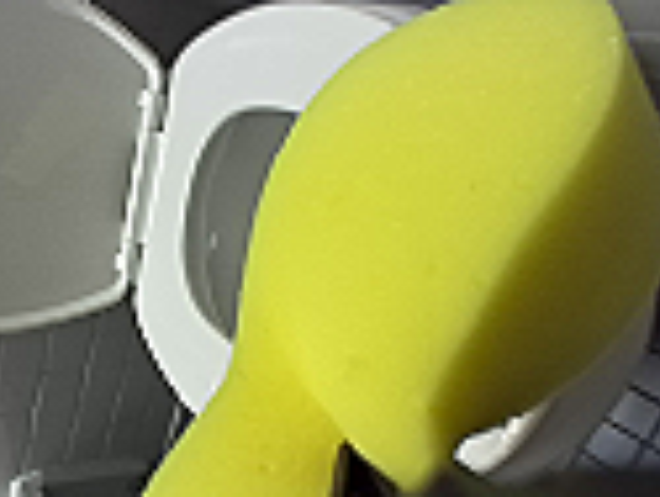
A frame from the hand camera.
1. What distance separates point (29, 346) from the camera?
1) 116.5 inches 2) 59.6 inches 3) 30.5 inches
3
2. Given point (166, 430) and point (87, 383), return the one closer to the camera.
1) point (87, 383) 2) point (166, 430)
1
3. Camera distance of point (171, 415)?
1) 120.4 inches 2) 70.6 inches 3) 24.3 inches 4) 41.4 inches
4
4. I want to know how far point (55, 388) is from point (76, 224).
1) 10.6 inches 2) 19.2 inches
2
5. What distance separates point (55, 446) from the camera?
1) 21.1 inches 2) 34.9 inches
2
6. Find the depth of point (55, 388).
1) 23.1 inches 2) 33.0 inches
2
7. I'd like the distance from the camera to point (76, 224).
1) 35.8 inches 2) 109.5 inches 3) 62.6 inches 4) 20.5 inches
4
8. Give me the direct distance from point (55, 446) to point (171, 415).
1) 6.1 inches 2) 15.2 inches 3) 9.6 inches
3
